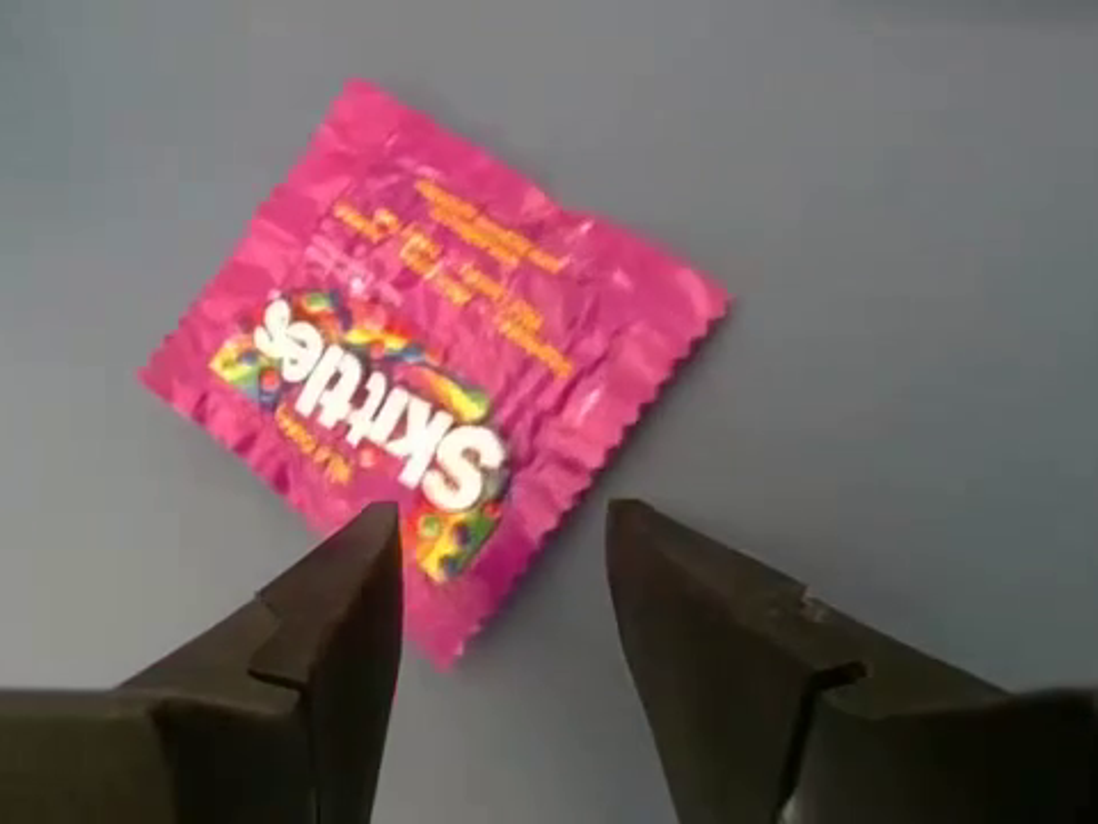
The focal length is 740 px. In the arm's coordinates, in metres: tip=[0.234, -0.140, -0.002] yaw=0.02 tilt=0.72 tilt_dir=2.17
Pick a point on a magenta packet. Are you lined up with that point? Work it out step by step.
Magenta packet: at (433, 410)
Spot straight below the gripper: (523, 550)
Gap right in the image ~ -0.014 m
Gap up in the image ~ 0.023 m
Image right, in the arm's axes = (cos(yaw), sin(yaw)) = (cos(0.02), sin(0.02)) = (1.000, 0.020)
Image up, in the arm's axes = (-sin(yaw), cos(yaw)) = (-0.020, 1.000)
Move = gap right * image right + gap up * image up = -0.014 * (1.000, 0.020) + 0.023 * (-0.020, 1.000) = (-0.014, 0.023) m
New position = tip + move = (0.234, -0.140) + (-0.014, 0.023) = (0.220, -0.117) m
Length of the move = sqrt((-0.014)**2 + 0.023**2) = 0.027 m
Lined up (within 0.02 m)? 0.027 >= 0.02, so no
